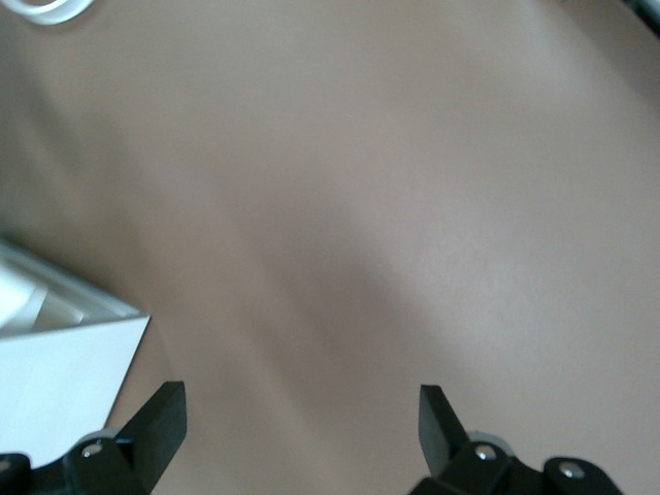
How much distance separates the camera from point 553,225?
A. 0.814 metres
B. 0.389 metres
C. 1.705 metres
B
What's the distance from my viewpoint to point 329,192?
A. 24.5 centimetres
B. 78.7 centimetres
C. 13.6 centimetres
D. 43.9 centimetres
D
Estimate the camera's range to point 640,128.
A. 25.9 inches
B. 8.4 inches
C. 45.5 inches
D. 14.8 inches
D
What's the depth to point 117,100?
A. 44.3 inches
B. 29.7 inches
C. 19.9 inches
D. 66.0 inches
C
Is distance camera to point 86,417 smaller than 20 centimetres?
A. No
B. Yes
A
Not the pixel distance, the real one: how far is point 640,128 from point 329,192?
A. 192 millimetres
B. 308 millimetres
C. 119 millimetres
B
